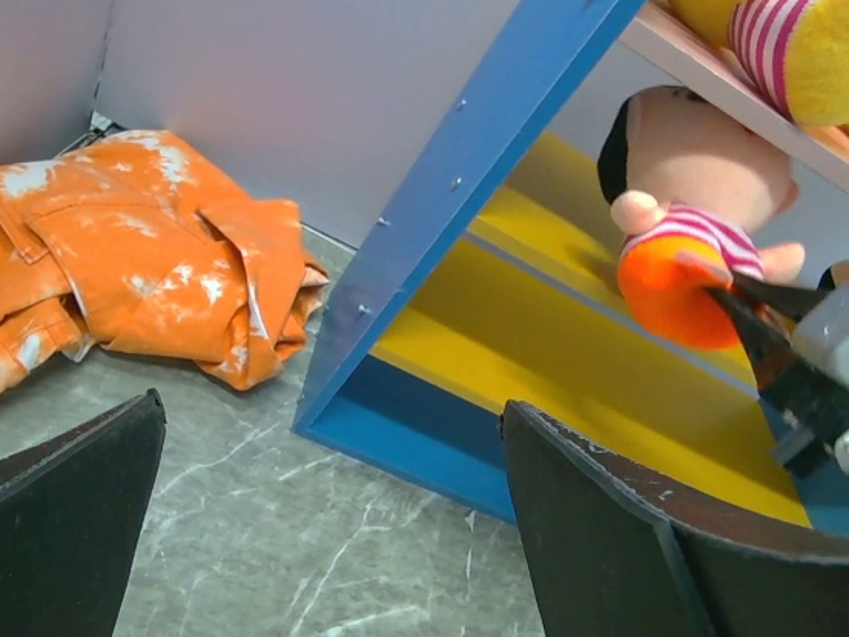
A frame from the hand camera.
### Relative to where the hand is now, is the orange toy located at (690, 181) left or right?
Right.

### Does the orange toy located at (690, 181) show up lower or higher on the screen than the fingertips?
Higher.

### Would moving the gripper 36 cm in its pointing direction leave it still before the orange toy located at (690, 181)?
No.

